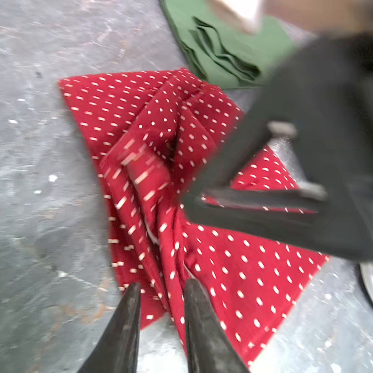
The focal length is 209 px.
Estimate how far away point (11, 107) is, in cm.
21.4
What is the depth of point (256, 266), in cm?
18.2
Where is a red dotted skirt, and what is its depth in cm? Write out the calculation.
Location: (237, 265)
Edges: (104, 73), (266, 345)
Size in pixels = √((266 - 104)² + (345 - 73)²) = 317 px
Real size ≈ 29.0 cm
Depth = focal length · real size / size in pixels = 209 · 29.0 / 317 = 19.1 cm
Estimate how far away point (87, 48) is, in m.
0.28
